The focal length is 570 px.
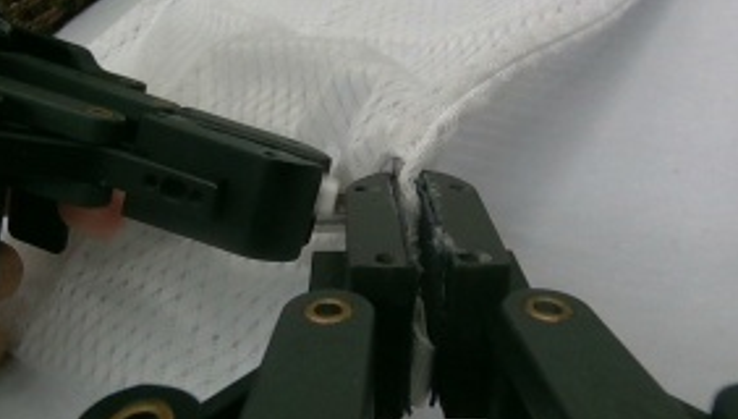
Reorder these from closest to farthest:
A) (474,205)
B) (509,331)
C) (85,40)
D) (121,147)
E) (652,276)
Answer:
(509,331), (474,205), (121,147), (652,276), (85,40)

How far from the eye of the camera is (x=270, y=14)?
0.28 meters

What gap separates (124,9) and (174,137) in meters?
0.29

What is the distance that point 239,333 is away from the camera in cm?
15.3

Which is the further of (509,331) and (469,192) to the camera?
(469,192)

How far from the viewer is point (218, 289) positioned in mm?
163

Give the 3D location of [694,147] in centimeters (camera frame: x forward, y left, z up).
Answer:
(16.1, -9.3, 1.8)

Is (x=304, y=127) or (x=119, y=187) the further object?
(x=304, y=127)

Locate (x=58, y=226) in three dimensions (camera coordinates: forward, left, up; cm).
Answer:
(15.0, 8.1, -0.4)

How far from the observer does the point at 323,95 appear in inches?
6.90

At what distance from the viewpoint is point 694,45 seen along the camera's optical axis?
0.620 ft

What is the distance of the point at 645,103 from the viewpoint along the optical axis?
177 millimetres

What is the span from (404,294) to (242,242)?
4.9 centimetres

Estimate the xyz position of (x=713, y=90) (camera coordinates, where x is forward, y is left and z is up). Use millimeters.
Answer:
(173, -106, 37)

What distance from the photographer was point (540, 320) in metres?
0.07

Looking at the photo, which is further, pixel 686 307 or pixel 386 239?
pixel 686 307

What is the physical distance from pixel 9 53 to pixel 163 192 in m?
0.07

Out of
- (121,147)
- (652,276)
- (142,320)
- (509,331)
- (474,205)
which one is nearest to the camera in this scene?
(509,331)

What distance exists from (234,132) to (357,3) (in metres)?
0.18

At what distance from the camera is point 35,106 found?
0.359ft

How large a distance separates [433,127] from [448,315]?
0.08m

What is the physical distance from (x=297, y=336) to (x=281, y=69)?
5.43 inches

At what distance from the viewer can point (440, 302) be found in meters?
0.08
